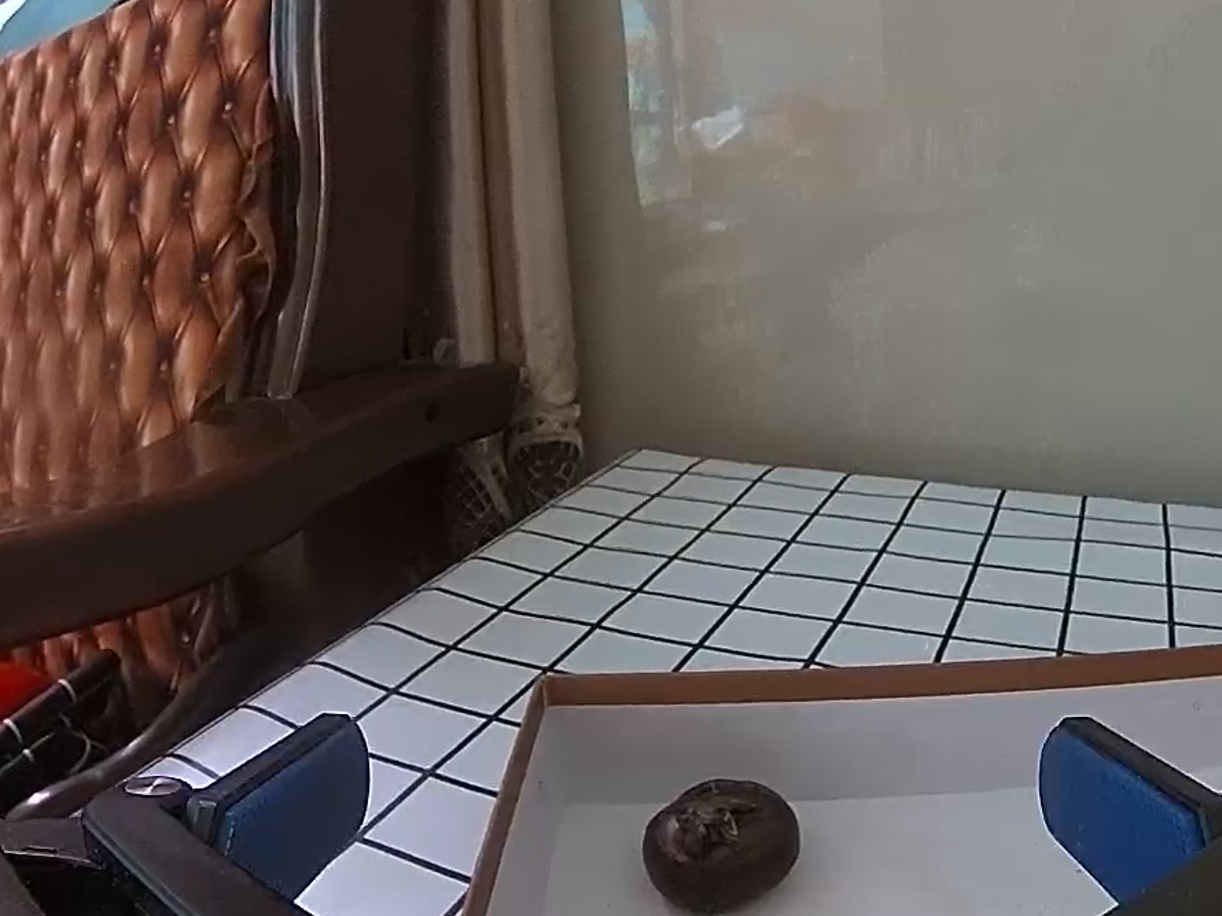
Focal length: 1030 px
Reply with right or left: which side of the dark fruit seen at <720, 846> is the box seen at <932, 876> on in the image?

right

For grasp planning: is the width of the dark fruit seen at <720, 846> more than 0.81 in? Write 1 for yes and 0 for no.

1

